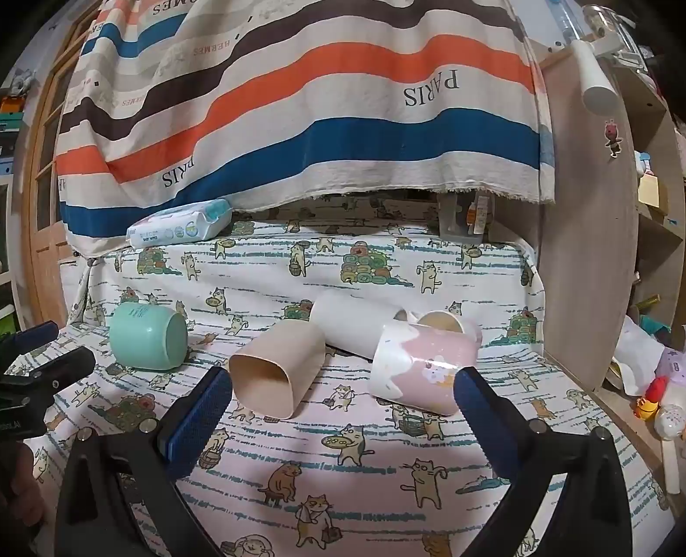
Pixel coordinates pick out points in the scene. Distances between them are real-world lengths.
* **the spot at pixel (233, 488) distance from the spot at pixel (220, 221):** 427 mm.
* **range to the spot at pixel (391, 313):** 319 mm.
* **Euclidean the spot at pixel (442, 74)–the spot at pixel (525, 227):** 297 mm.
